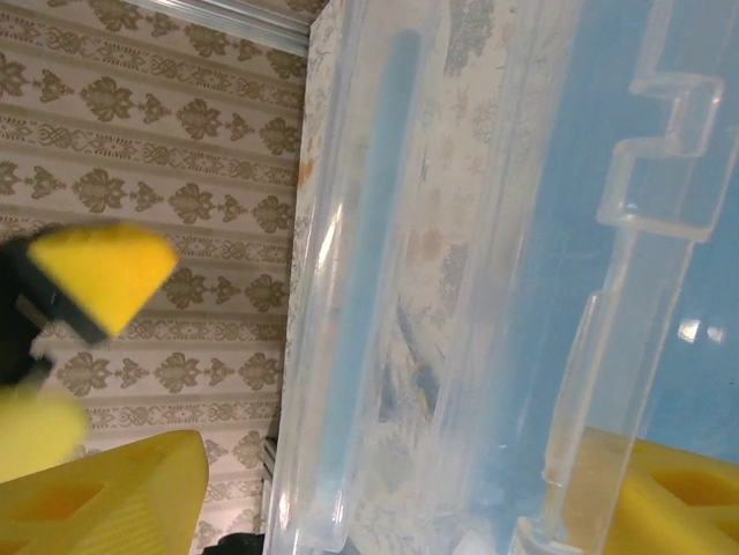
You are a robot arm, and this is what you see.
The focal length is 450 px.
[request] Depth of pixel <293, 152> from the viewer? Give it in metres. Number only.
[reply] 0.826
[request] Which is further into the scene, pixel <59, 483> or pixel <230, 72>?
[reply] pixel <230, 72>
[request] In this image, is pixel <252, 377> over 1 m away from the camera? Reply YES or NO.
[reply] NO
